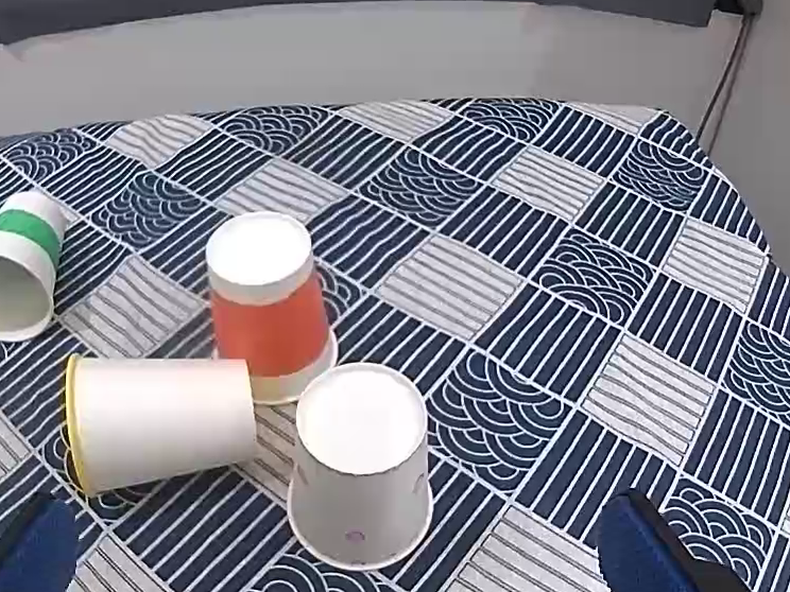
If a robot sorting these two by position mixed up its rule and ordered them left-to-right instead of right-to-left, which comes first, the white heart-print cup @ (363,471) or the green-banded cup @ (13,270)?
the green-banded cup
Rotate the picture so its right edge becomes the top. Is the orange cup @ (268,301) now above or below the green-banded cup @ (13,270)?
above
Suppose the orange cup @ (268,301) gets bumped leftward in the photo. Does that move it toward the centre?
no
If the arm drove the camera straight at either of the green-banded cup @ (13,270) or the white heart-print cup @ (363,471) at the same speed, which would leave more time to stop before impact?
the green-banded cup
